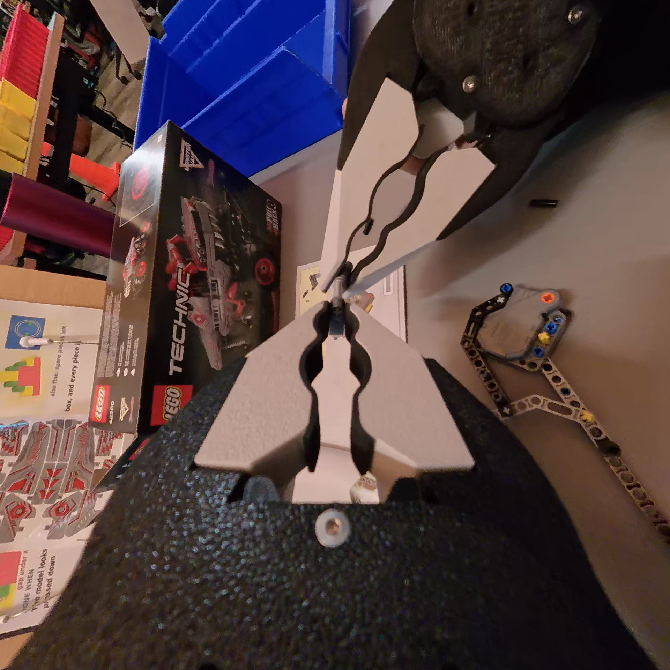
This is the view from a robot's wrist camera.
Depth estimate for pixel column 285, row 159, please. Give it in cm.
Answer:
approximately 36.8 cm
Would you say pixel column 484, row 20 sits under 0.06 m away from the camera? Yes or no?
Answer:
no
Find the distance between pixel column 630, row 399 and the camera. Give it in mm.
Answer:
approximately 167 mm
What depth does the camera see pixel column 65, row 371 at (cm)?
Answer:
approximately 27.4 cm
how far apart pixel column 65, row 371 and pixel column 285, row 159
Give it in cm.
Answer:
approximately 34.4 cm
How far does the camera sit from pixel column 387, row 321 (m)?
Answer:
approximately 0.257 m
